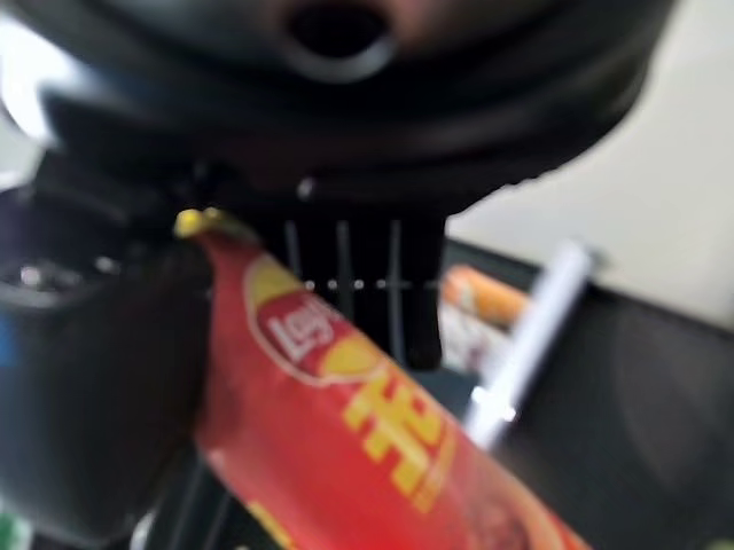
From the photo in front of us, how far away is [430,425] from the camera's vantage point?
0.278 feet

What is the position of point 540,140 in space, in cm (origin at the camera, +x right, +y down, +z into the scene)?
(2.9, -2.4, 5.7)

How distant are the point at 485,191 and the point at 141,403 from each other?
75 mm

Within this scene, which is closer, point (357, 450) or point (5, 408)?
point (5, 408)

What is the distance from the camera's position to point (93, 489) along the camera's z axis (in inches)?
2.28

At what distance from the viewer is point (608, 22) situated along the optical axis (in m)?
0.04

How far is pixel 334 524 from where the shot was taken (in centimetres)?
7.1

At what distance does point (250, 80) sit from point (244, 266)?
0.04 m

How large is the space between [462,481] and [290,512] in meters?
0.04

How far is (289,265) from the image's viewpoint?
105 mm

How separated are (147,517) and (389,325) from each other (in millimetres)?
80

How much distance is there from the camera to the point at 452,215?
0.10 metres

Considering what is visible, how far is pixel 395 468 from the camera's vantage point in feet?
0.25

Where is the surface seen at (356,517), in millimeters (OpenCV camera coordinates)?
(-2, 47, 71)

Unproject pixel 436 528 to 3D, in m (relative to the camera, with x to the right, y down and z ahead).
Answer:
(0.014, 0.050, 0.071)

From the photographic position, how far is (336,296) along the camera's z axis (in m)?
0.12

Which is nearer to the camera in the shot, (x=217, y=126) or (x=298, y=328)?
(x=217, y=126)

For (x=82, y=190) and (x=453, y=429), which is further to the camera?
(x=453, y=429)

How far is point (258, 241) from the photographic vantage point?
89mm

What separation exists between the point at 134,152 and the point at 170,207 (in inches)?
0.40

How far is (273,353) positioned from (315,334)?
11 millimetres
